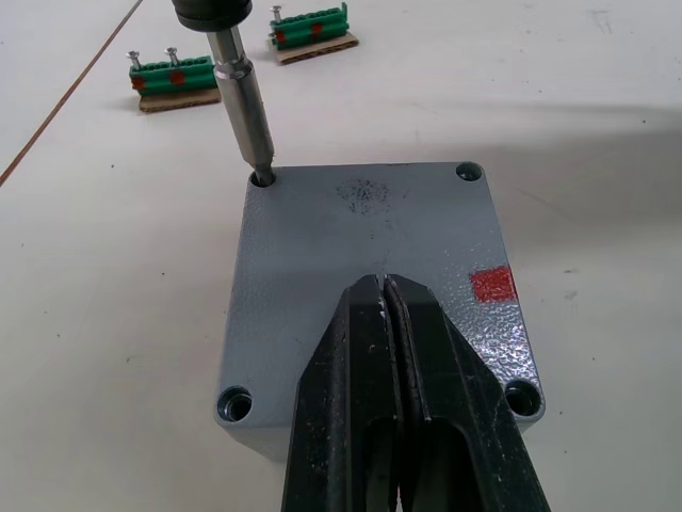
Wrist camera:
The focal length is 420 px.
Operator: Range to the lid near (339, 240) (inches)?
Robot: roughly 4.4 inches
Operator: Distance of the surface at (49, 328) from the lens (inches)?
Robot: roughly 6.3 inches
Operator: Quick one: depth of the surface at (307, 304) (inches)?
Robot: roughly 4.1 inches
